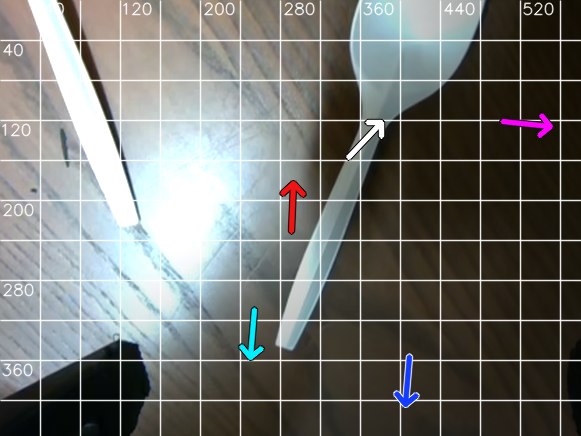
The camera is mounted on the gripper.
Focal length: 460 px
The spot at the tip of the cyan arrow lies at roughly 19.7 cm from the camera.
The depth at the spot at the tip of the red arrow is 17.0 cm.
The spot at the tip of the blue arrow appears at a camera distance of 19.5 cm.
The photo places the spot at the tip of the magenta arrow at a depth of 15.0 cm.
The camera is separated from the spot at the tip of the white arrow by 15.6 cm.
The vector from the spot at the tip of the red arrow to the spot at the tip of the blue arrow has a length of 10.9 cm.
